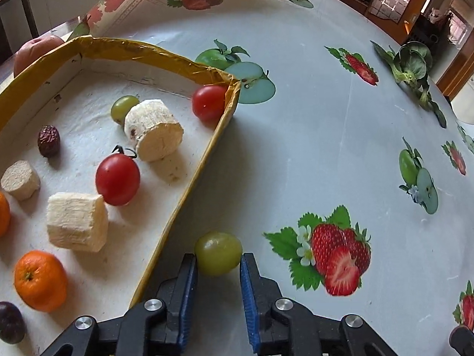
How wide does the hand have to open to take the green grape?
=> 2.4 cm
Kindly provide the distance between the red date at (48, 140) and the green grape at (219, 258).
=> 14.4 cm
